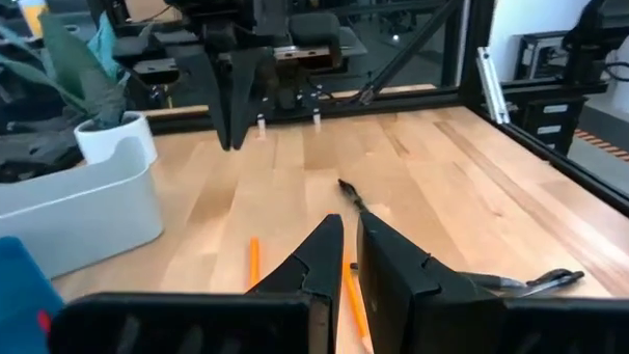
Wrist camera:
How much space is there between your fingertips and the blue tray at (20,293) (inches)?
13.0
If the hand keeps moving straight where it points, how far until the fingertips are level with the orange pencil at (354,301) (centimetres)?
12.5
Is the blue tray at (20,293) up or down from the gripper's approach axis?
down
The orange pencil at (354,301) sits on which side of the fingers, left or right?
right
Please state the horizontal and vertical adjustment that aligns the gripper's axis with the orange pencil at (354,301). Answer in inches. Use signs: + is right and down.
0.7, 5.5
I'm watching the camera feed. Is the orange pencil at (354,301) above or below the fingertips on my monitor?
below
